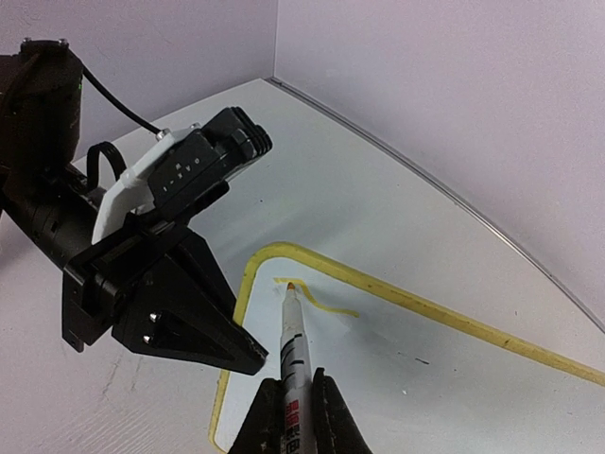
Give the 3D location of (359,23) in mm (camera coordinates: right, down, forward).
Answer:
(110, -353, 481)

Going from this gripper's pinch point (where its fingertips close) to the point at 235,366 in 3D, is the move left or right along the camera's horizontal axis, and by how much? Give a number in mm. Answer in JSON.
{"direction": "left", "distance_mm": 36}

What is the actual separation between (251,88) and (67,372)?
59.9 cm

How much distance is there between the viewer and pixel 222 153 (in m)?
0.121

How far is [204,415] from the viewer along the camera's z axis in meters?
0.267

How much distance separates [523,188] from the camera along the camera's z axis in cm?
41.1

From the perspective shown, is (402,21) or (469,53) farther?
(402,21)

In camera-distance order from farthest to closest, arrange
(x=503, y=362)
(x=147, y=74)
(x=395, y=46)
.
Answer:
(x=147, y=74) → (x=395, y=46) → (x=503, y=362)

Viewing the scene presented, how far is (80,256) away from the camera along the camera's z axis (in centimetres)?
12.4

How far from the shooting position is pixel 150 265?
0.478 feet

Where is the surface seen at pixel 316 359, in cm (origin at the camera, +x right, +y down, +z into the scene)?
(1.1, 6.9, 16.0)

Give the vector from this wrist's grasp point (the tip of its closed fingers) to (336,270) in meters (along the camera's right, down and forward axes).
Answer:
(0.015, -0.033, 0.046)

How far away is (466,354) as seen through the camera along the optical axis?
0.426 ft

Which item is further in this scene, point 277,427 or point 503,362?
point 503,362

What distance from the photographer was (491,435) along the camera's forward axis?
139mm

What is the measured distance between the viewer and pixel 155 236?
0.531 feet

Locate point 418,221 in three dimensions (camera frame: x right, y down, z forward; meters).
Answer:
(0.175, -0.008, 0.445)

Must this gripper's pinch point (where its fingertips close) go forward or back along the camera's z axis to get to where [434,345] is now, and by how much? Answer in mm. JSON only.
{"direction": "forward", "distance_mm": 41}

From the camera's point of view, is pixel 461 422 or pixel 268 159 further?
pixel 268 159

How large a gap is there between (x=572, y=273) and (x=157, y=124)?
0.759 meters

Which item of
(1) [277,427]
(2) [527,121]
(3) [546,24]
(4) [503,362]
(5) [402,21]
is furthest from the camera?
(5) [402,21]

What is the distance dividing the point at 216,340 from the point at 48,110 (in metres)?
0.149

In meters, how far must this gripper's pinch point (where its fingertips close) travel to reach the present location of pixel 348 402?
0.088

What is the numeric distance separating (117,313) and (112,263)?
0.029 m

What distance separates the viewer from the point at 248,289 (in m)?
0.159

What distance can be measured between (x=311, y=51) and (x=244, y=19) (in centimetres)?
15.4

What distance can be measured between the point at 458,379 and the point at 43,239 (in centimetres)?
23.5
